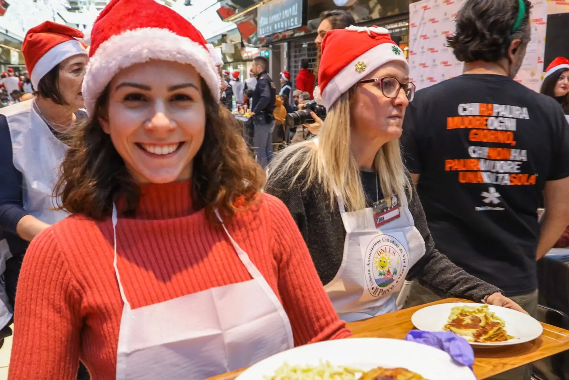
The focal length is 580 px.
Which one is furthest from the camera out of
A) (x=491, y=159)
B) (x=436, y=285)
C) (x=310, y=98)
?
(x=310, y=98)

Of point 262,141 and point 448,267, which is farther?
point 262,141

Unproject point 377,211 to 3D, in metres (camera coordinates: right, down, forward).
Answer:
(0.34, 0.08, 2.10)

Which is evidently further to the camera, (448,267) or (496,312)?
(448,267)

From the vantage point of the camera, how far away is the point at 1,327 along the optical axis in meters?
2.70

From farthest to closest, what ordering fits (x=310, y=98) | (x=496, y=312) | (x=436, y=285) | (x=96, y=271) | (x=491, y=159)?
1. (x=310, y=98)
2. (x=491, y=159)
3. (x=436, y=285)
4. (x=496, y=312)
5. (x=96, y=271)

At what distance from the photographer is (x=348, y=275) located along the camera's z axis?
2.02 metres

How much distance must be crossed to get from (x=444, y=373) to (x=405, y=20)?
910 centimetres

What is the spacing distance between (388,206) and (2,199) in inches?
67.8

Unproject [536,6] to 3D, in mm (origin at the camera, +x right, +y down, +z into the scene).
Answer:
(1860, -1339, 4315)

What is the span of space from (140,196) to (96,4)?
4176 centimetres

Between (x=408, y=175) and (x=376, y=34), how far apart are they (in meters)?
0.57

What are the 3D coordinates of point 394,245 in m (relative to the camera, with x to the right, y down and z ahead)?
(0.40, 0.20, 2.07)

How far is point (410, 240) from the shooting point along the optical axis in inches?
83.8

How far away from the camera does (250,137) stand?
1234cm

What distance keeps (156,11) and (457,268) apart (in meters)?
1.36

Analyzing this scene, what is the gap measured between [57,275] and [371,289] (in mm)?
1106

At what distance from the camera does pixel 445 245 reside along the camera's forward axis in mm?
2565

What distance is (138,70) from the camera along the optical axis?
1381mm

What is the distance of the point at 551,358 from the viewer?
8.56 feet

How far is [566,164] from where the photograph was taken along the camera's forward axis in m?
2.54

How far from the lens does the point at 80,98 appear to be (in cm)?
298
